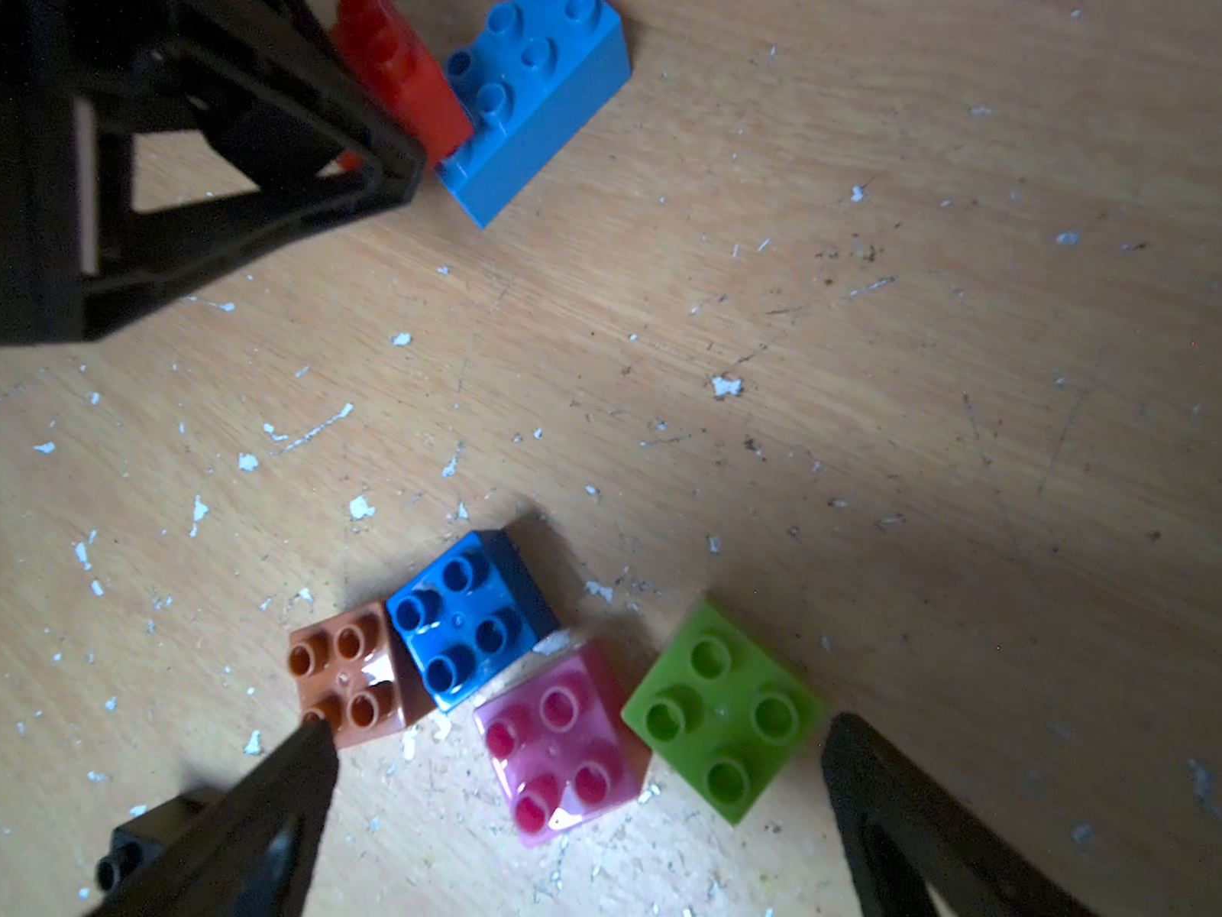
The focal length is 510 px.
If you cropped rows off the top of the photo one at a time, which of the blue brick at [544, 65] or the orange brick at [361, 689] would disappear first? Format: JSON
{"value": "the blue brick"}
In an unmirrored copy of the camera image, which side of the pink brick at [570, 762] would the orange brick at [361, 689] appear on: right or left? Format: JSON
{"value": "left"}
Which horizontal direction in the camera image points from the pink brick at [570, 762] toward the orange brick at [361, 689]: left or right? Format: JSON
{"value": "left"}
